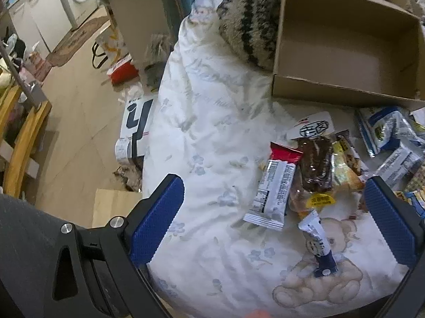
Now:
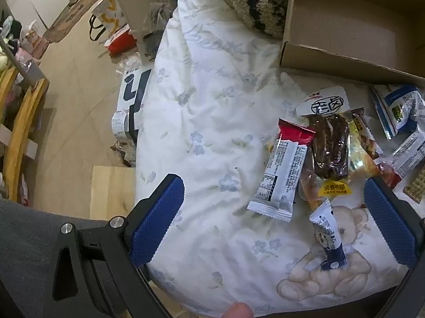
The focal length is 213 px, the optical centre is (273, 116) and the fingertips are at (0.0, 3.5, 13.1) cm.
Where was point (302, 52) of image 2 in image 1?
[290, 82]
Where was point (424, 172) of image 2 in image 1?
[413, 184]
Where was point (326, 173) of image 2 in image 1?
[313, 186]
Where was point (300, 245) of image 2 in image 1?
[293, 254]
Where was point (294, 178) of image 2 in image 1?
[284, 192]
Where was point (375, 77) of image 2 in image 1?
[358, 101]
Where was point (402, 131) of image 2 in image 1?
[385, 149]
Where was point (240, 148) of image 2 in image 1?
[237, 169]
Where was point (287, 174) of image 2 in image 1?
[278, 188]
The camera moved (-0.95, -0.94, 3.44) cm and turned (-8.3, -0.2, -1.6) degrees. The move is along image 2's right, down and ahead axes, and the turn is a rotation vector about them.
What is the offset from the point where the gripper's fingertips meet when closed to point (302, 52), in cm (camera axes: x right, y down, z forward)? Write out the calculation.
In image 1: (290, 82)
Lens distortion: small
Corrected for the turn = (290, 82) rotated by (8.3, 0.2, 1.6) degrees = (293, 50)
Shift in x = 293 - 302 = -9 px, too small to triangulate
Depth ≈ 25.0 cm
Right of the camera ≈ 3.6 cm
Down from the camera ≈ -7.9 cm
Offset = (right, down, depth) - fingertips = (3.6, -7.9, 25.0) - (0.0, 3.5, 13.1) = (3.6, -11.4, 11.9) cm
Between the fingers? no
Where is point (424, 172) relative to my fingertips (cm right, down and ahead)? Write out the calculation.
In image 1: (413, 184)
Lens distortion: too large to triangulate
Depth ≈ 23.0 cm
Right of the camera ≈ 20.8 cm
Down from the camera ≈ 7.8 cm
Offset = (right, down, depth) - fingertips = (20.8, 7.8, 23.0) - (0.0, 3.5, 13.1) = (20.8, 4.3, 9.9) cm
Between the fingers? no
